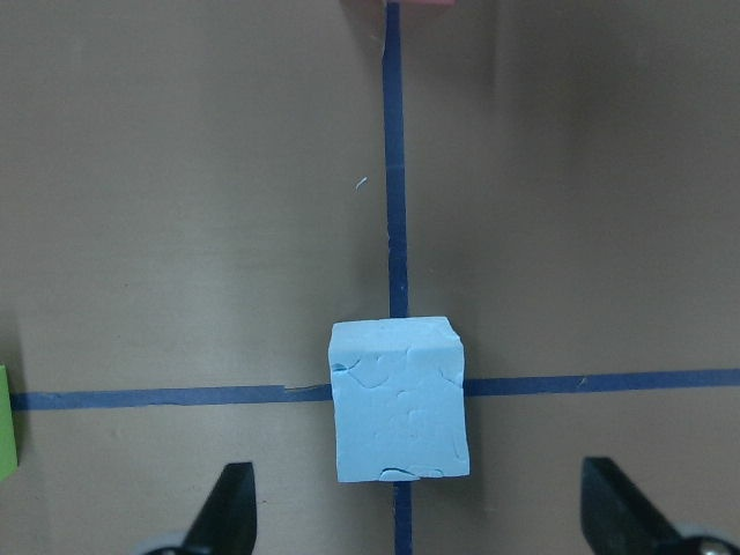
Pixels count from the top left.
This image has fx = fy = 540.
[request] To aim at the block at column 397, row 367, must I shift up or down in what my camera sees?
[reply] up
